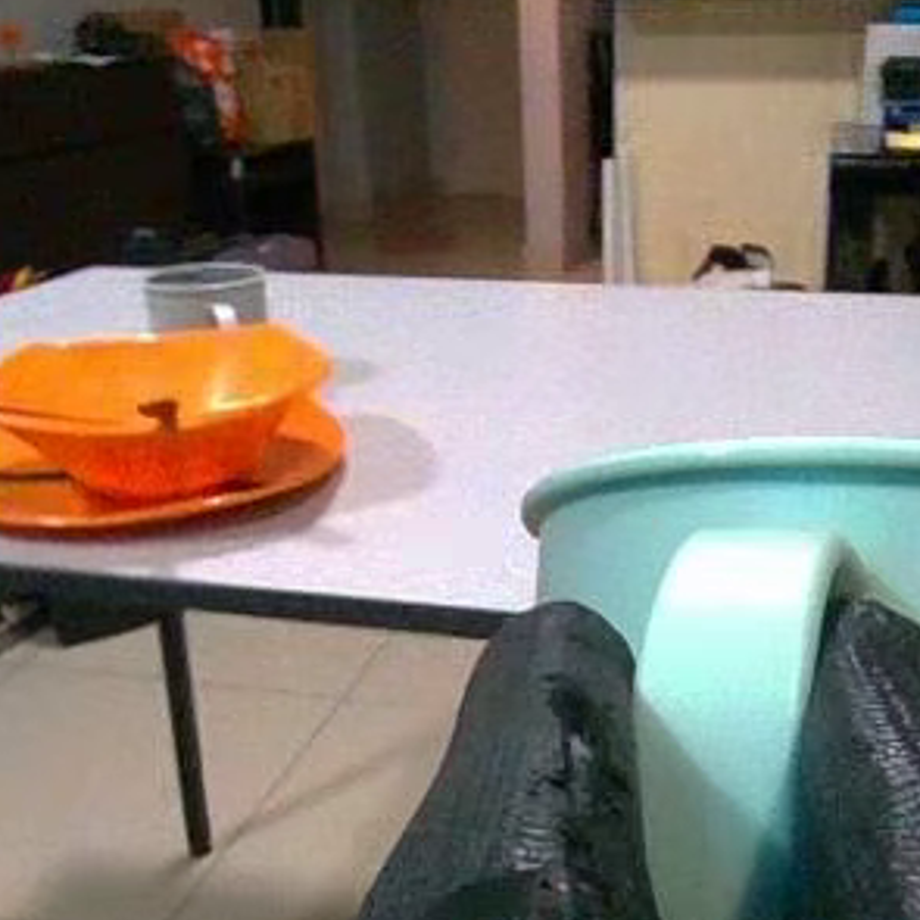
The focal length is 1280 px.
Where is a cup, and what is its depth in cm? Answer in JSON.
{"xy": [204, 294], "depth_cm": 79.1}
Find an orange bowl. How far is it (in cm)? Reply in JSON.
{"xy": [216, 444], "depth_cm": 60.6}
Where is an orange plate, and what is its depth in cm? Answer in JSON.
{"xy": [307, 444], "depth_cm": 67.9}
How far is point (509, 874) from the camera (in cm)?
6.3
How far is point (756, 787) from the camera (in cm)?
7.9
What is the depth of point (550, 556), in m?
0.13
